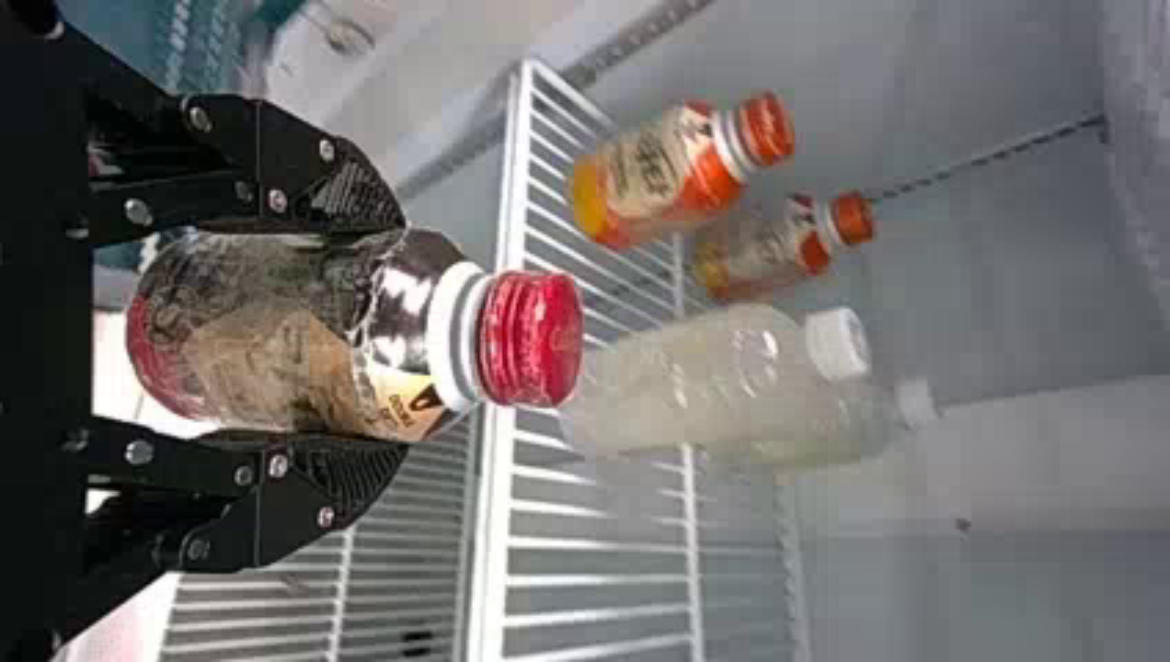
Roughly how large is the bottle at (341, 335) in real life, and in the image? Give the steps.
Actual size: about 13.5 cm
Edges: (128, 335), (580, 335)
Size in the image = 580 - 128 = 452 px
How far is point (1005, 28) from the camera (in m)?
0.371
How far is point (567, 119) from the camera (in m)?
0.406
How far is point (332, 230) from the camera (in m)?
0.162
